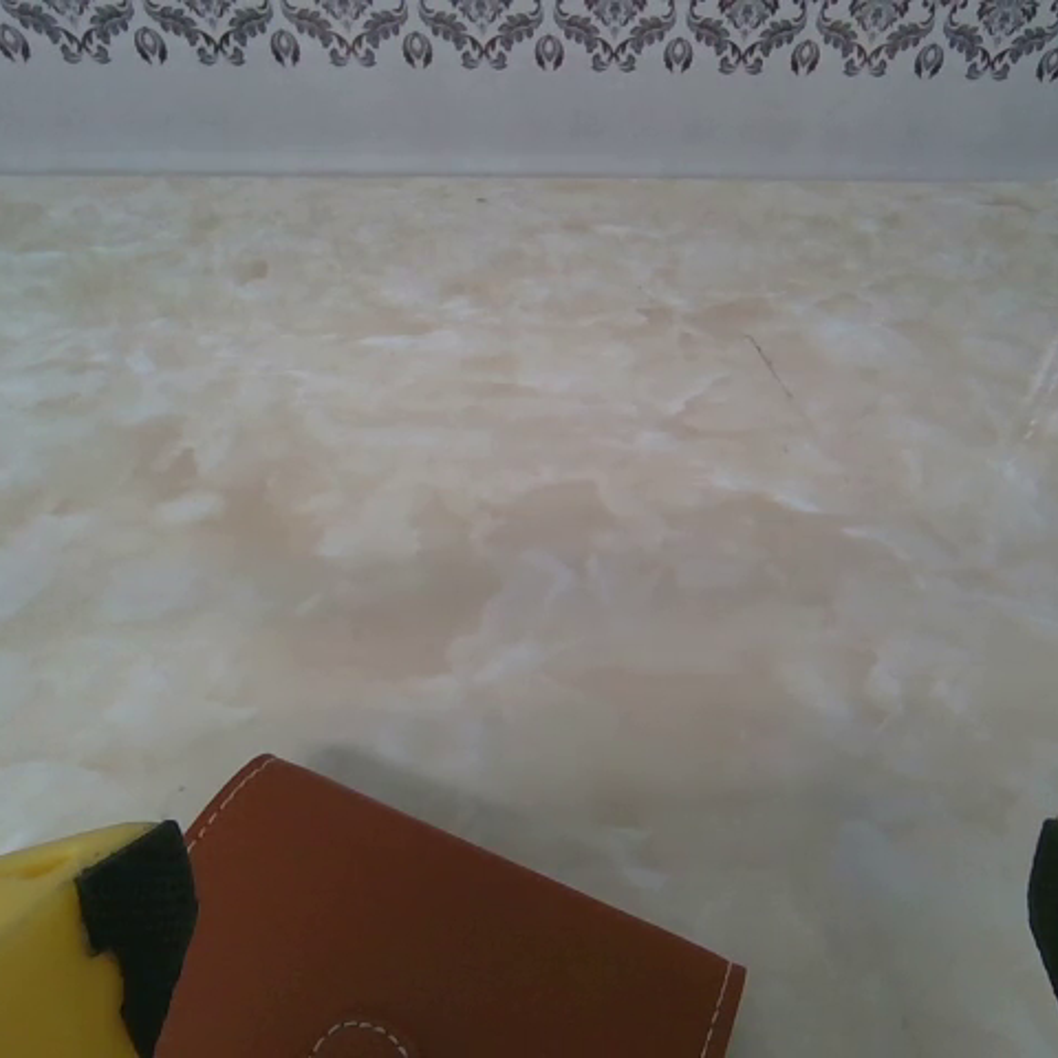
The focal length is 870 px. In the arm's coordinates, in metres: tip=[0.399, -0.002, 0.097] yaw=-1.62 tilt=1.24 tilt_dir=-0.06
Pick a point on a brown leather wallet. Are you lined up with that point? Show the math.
Brown leather wallet: pixel (435, 926)
Spot straight below the gripper: (607, 1052)
Error right in the picture: about -0.031 m
Error up in the picture: about 0.019 m
Picture right, in the arm's axes = (cos(yaw), sin(yaw)) = (cos(-1.62), sin(-1.62)) = (-0.049, -0.999)
Picture up, in the arm's axes = (-sin(yaw), cos(yaw)) = (0.999, -0.049)
Move = error right * picture right + error up * picture up = -0.031 * (-0.049, -0.999) + 0.019 * (0.999, -0.049) = (0.020, 0.030) m
Target = tip + move = (0.399, -0.002) + (0.020, 0.030) = (0.419, 0.028) m
Length of the move = sqrt(0.020^2 + 0.030^2) = 0.036 m
Lined up (within 0.02 m)? 0.036 >= 0.02, so no
